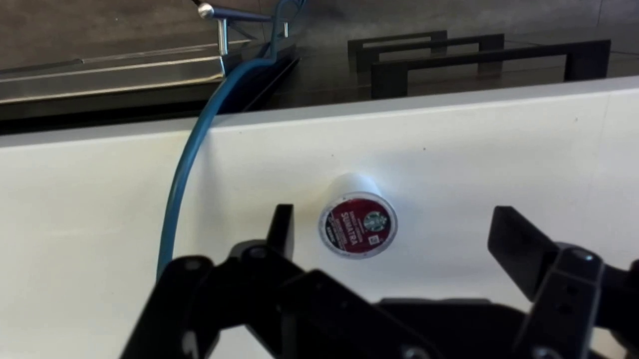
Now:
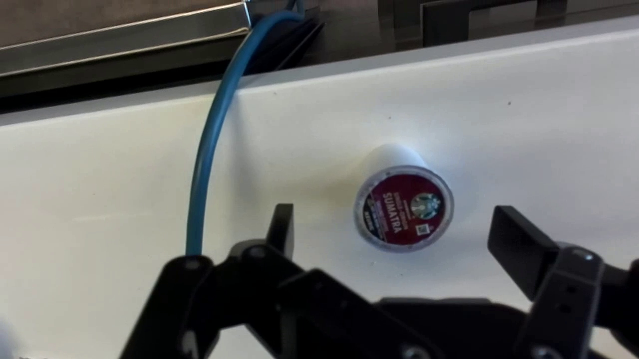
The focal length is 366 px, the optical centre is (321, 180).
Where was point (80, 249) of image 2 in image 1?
[57, 261]
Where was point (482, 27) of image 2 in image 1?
[421, 82]
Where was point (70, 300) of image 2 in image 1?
[41, 310]
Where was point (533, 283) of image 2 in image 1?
on the gripper
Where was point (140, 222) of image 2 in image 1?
[116, 237]
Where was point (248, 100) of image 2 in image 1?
[219, 137]
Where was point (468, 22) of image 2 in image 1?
[406, 79]
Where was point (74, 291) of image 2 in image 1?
[46, 301]
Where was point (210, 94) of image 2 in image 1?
[187, 131]
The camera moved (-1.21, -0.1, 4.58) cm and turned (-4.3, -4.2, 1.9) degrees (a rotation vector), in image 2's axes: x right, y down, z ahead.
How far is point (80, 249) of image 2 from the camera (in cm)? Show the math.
Same point in image 1: (57, 261)
Lens distortion: small
Without the rotation = (57, 261) rotated by (4.3, 4.2, -1.9) degrees = (101, 237)
Disparity in x = 101 - 80 = 21 px
Pixels from centre = 101 - 321 = -220 px
Depth = (focal length × move right - pixels from centre × move ahead) / disparity = (366 × (-1.21) - (-220) × 4.58) / 21 = (-442.86 - (-1007.6)) / 21 = 564.74 / 21 = 26.9 cm
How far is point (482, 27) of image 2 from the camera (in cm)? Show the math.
Same point in image 1: (421, 82)
Lens distortion: small
Without the rotation = (421, 82) rotated by (4.3, 4.2, -1.9) degrees = (449, 45)
Disparity in x = 449 - 482 = -33 px
Pixels from centre = 449 - 321 = 128 px
Depth = (focal length × move right - pixels from centre × move ahead) / disparity = (366 × (-1.21) - 128 × 4.58) / (-33) = (-442.86 - 586.24) / (-33) = -1029.1 / (-33) = 31.2 cm
